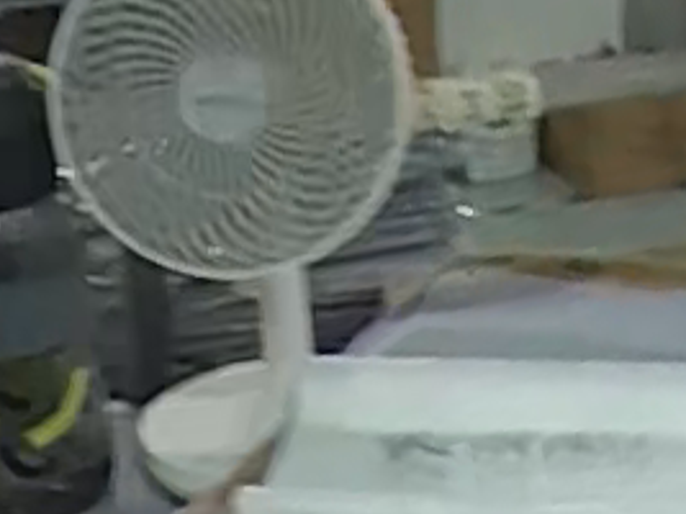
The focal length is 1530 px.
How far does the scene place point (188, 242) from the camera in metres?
0.693

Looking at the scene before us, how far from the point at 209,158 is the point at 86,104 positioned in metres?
0.068

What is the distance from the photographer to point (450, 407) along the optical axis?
73.6 cm

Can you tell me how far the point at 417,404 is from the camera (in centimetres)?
73.6

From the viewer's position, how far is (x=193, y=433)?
0.815 meters

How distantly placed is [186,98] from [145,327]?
47.7 cm

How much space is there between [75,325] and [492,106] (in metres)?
0.277

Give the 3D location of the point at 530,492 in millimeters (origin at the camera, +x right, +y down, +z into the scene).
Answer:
(80, 100, 651)

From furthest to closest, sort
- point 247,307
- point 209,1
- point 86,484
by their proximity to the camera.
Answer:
point 247,307 → point 86,484 → point 209,1

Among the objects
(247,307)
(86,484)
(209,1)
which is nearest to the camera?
(209,1)

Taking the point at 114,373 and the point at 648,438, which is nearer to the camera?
the point at 648,438

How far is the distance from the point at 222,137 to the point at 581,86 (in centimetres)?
30.6

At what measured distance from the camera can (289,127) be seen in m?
0.689

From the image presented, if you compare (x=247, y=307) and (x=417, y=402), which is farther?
(x=247, y=307)

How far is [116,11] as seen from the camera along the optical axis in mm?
685

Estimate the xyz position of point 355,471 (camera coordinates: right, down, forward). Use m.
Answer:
(0.006, 0.097, 0.695)

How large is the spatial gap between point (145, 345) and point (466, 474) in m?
0.507

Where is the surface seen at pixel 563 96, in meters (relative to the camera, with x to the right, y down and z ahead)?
(0.132, -0.096, 0.912)

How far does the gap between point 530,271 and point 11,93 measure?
0.361 meters

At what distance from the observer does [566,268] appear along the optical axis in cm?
91.6

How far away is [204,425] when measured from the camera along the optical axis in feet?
2.670

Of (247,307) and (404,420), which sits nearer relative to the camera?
(404,420)

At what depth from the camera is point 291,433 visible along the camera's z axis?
746 millimetres
